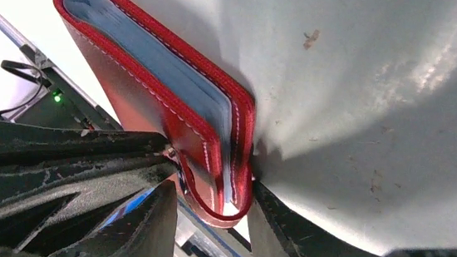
I need to move sideways to line up with the wallet, and the move is 1.0 cm to the left.
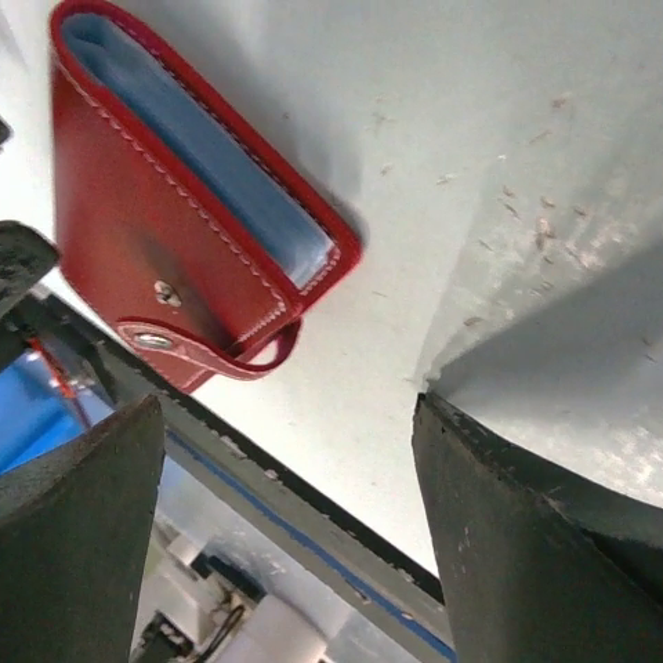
I need to move sideways to line up with the wallet at [206, 245], and the move is 1.7 cm to the left.
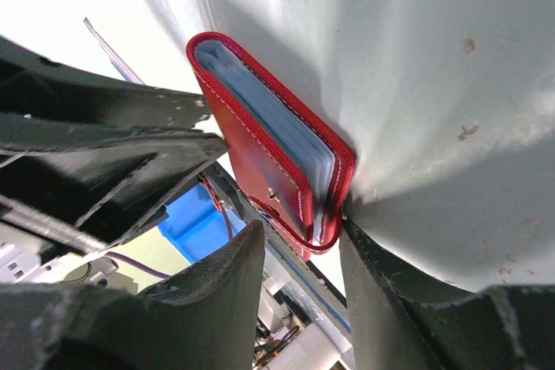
I need to move sideways to line up with the wallet, and the move is 0.3 cm to the left.
